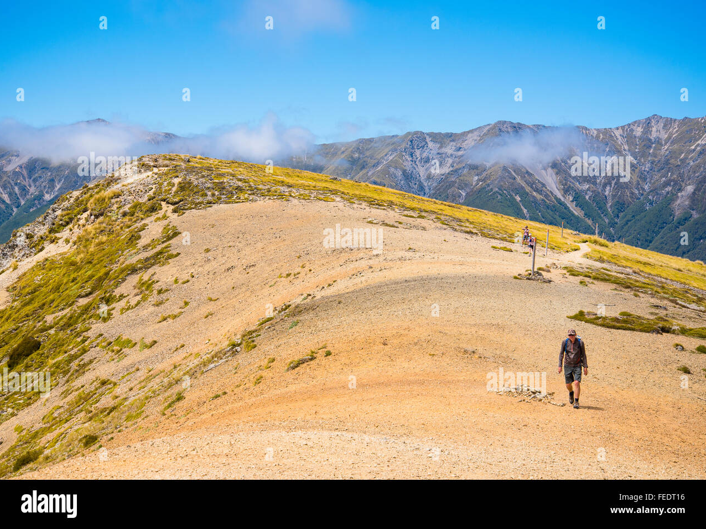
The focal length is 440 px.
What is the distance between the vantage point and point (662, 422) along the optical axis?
54.9ft

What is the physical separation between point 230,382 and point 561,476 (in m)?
16.8

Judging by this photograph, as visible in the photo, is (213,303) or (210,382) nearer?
(210,382)

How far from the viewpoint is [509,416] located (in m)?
16.6

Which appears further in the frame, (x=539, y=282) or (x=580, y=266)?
(x=580, y=266)

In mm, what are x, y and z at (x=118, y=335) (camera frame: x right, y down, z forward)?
(-20748, 6302, 38467)

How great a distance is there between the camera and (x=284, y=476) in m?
12.0

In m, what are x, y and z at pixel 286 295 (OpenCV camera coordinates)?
(-5.16, 2.41, 33.94)

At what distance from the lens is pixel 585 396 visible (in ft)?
62.2

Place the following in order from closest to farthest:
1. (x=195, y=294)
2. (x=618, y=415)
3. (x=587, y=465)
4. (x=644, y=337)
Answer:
(x=587, y=465) → (x=618, y=415) → (x=644, y=337) → (x=195, y=294)

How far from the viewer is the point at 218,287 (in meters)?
41.6

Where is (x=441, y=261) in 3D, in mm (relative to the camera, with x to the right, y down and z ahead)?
(7628, -239, 37438)

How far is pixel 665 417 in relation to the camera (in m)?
17.2

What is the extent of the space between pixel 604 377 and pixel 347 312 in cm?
1449

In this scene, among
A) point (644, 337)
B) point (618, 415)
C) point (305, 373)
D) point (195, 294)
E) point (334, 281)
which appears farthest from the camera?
point (195, 294)

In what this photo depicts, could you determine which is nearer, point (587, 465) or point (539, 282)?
point (587, 465)

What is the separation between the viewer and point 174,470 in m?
13.5

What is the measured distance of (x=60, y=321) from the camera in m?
45.8

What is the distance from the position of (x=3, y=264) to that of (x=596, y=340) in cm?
8630

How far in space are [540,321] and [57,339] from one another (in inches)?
1718

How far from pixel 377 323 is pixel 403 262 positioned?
11320 mm

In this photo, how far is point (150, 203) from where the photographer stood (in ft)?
231
